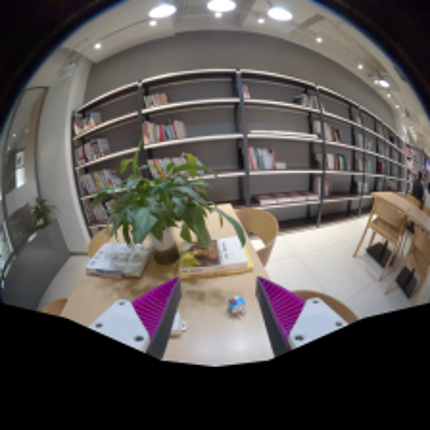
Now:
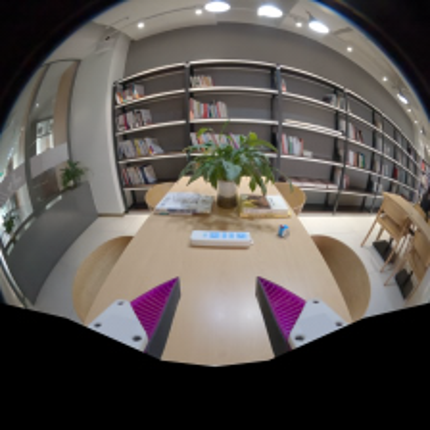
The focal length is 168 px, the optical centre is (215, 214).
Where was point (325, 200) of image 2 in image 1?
[306, 213]
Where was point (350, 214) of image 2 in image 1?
[336, 221]
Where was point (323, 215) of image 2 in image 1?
[306, 230]
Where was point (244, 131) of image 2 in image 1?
[207, 150]
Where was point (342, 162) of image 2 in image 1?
[321, 167]
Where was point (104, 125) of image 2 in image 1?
[64, 159]
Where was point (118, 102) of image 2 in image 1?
[76, 133]
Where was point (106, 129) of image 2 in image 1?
[66, 163]
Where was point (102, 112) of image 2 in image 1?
[62, 145]
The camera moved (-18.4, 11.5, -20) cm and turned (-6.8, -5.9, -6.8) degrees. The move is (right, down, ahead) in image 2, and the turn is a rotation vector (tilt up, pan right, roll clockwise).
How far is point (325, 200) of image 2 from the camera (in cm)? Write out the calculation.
Same point in image 1: (306, 213)
Lens distortion: too large to triangulate
Depth by eye ≈ 236.0 cm
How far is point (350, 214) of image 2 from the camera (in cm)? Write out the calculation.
Same point in image 1: (336, 221)
Lens distortion: too large to triangulate
Depth by eye ≈ 210.6 cm
